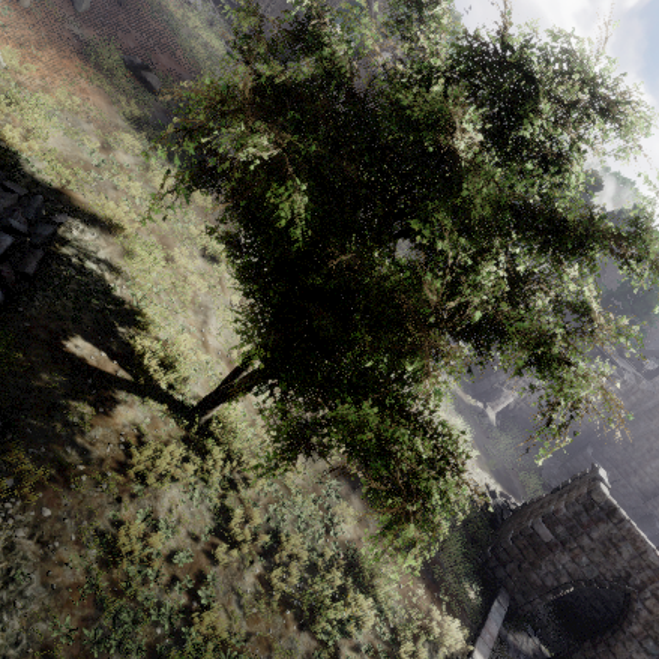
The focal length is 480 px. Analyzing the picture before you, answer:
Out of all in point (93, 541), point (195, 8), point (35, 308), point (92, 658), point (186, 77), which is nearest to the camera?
point (92, 658)

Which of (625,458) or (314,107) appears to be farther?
(625,458)

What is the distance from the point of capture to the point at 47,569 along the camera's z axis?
687 cm

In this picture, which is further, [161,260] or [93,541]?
[161,260]

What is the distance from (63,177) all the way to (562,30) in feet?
40.0

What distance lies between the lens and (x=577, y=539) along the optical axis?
14.8 m

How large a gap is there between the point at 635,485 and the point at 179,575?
3307 cm

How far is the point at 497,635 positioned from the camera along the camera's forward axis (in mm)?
14221

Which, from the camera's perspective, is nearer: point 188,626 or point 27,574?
point 27,574

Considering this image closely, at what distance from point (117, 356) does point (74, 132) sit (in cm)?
849

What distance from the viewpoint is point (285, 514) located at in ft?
37.8

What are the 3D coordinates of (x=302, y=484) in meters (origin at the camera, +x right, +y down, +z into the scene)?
(-0.75, 4.28, 12.66)

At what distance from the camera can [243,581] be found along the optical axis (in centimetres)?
940

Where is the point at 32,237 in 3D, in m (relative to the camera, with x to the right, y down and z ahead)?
(-6.72, -1.98, 10.96)

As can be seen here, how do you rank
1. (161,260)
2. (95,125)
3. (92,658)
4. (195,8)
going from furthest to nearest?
(195,8), (95,125), (161,260), (92,658)

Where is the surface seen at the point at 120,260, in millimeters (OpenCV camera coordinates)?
(-5540, -1730, 12859)

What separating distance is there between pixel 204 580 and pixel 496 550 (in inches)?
441

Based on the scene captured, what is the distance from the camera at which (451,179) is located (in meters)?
6.88

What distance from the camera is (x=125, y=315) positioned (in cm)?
1169

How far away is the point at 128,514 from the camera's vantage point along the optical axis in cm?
845

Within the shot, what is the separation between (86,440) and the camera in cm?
873

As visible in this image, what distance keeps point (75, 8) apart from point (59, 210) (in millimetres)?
11953

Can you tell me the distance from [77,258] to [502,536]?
53.8ft
